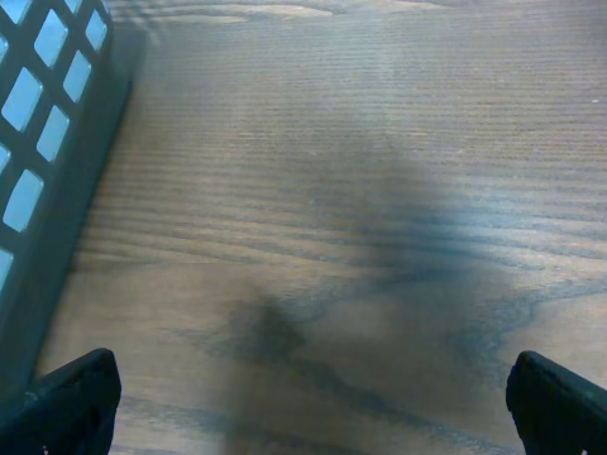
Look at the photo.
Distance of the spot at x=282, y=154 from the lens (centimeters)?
22.3 centimeters
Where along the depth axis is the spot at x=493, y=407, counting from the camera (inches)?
6.2 inches
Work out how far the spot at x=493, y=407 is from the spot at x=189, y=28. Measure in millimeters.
286 millimeters
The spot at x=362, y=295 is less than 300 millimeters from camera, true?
yes
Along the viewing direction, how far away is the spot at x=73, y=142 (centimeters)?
20.5 centimeters
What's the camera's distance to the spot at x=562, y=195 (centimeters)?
19.1 centimeters
